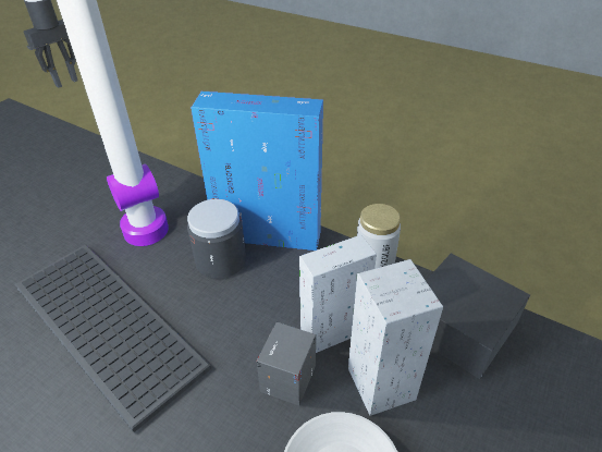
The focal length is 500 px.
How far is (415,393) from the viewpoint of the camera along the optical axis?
2.232 feet

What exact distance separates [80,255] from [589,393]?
83.1 centimetres

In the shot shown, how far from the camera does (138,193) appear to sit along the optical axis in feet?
2.793

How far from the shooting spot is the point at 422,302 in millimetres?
557

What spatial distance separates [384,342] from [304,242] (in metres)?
0.360

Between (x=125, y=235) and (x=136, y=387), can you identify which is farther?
(x=125, y=235)

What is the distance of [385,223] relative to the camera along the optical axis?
79.0 cm

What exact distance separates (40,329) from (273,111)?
49.7cm

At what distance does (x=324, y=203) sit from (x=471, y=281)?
1.556 metres

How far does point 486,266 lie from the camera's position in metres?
1.999

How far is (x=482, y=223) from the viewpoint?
2.180 metres

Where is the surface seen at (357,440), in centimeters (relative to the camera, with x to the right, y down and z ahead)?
(7.3, 27.6, 64.7)

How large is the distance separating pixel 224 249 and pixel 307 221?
15.1 cm

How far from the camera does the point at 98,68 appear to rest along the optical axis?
698mm

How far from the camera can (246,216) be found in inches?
34.44

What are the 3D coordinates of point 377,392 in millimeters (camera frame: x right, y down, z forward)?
(97, 212, 639)

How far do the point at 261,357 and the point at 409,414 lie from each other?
217mm

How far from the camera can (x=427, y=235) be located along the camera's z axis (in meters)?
2.129

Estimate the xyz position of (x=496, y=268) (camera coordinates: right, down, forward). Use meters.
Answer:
(0.780, 0.169, 1.990)
